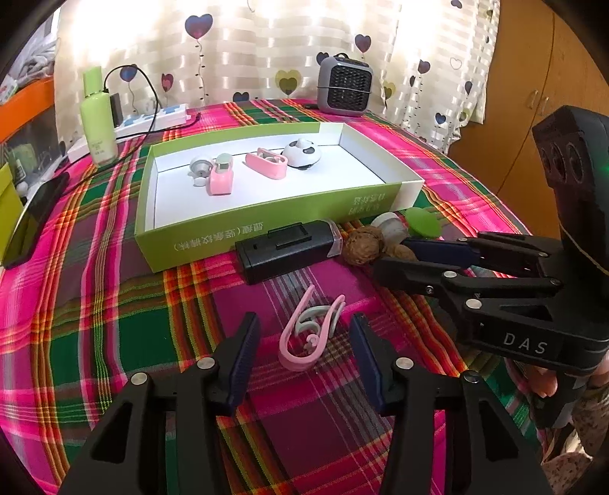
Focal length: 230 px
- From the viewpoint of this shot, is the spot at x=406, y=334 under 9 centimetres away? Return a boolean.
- false
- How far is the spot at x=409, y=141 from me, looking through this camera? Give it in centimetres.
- 38.6 centimetres
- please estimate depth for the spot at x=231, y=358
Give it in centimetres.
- 8.0 centimetres
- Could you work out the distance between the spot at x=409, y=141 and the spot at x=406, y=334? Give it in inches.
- 15.8 inches
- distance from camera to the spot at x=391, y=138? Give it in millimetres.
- 377 millimetres
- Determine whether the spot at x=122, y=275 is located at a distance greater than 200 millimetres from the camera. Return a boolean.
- false
